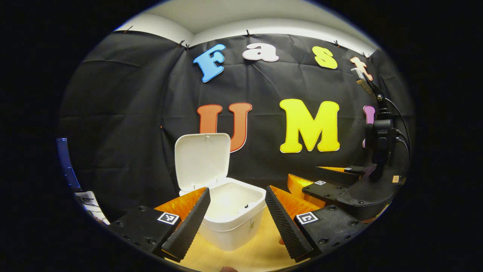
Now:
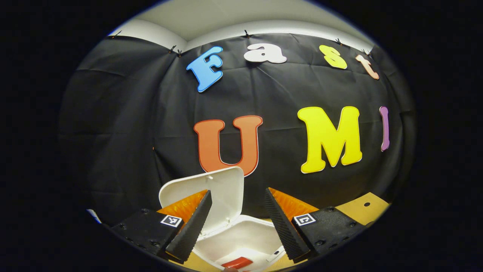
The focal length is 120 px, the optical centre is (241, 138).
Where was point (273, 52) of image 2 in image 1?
[267, 52]
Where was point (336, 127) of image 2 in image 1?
[313, 117]
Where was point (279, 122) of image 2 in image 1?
[265, 109]
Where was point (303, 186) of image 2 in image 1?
[282, 163]
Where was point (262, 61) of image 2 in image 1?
[257, 59]
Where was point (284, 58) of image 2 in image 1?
[277, 57]
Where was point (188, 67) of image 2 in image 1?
[195, 60]
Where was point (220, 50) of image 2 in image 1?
[223, 47]
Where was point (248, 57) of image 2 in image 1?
[246, 55]
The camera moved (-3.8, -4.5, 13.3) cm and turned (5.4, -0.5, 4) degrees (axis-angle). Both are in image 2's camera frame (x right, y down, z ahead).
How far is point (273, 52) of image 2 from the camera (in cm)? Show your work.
Match in image 1: (267, 52)
Lens distortion: too large to triangulate
Depth by eye ≈ 48.4 cm
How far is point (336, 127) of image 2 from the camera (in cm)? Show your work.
Match in image 1: (313, 117)
Lens distortion: too large to triangulate
Depth by eye ≈ 39.1 cm
